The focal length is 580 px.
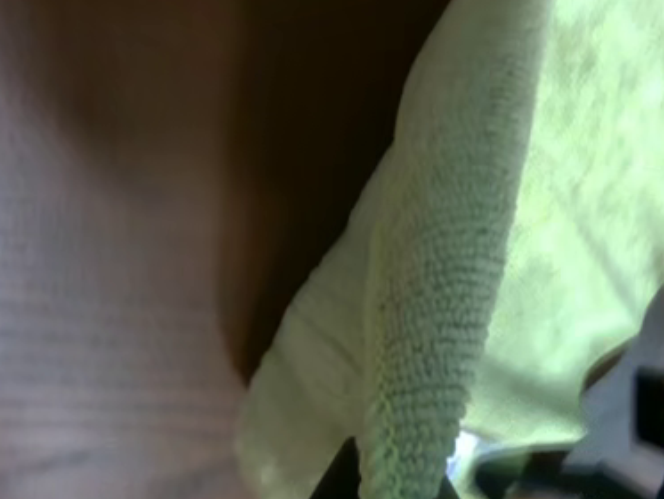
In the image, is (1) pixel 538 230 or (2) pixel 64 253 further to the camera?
(1) pixel 538 230

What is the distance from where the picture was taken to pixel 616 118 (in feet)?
0.742

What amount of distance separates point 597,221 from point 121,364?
194 millimetres

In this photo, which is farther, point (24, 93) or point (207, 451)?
point (207, 451)

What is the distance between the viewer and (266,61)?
0.546 feet

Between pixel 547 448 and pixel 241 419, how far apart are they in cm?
15.8

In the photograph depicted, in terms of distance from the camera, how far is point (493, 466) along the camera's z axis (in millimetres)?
275

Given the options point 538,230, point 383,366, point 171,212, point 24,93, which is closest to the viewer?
point 383,366

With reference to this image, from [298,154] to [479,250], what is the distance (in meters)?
0.103

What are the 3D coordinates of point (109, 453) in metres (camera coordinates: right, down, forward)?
(-0.072, 0.066, 0.193)

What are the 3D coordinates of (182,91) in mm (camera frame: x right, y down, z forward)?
(-40, -42, 160)

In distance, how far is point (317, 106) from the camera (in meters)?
0.178

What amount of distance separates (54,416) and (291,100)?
11.8cm

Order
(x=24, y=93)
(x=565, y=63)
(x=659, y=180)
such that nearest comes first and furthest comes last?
(x=24, y=93), (x=565, y=63), (x=659, y=180)

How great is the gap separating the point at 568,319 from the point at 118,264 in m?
0.193

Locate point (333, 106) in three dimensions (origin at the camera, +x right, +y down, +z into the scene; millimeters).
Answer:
(1, -44, 180)

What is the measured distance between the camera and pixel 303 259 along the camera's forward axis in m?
0.197

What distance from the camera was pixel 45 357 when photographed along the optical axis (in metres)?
0.171

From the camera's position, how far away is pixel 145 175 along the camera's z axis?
0.164 m

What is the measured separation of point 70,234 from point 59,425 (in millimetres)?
62

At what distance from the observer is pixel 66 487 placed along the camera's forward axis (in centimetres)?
19.1

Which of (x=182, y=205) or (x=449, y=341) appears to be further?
(x=182, y=205)

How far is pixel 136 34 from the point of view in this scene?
0.493ft
